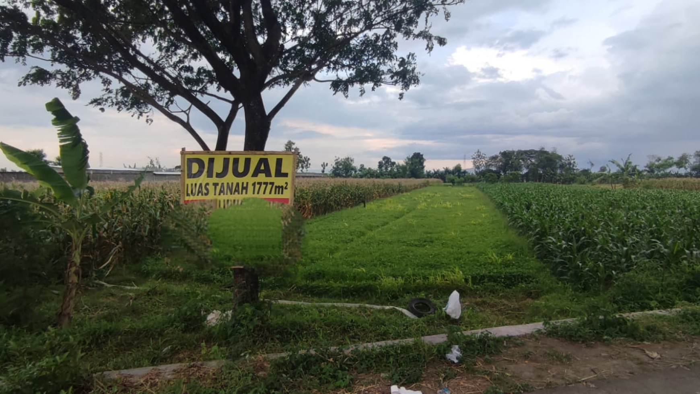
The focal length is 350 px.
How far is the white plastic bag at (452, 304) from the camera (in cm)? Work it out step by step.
Edge pixels: (459, 293), (449, 316)
Real size ≈ 29.6 cm
Apparent size = sqrt((459 - 449)^2 + (316 - 293)^2) = 25 px
Distance from the camera = focal length * real size / apparent size = 350 * 29.6 / 25 = 414.4 cm
